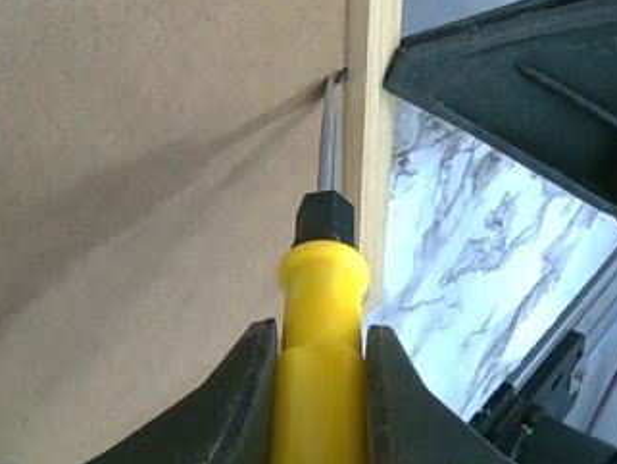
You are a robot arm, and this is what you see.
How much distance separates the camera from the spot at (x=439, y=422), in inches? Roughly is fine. around 4 in
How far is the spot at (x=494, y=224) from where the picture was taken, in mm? around 369 mm
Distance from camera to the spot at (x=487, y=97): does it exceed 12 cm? yes
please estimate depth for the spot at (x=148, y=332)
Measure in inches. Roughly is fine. around 7 in
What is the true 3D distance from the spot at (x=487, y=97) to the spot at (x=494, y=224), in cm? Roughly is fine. around 16 cm
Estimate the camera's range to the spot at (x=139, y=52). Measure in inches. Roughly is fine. around 6 in
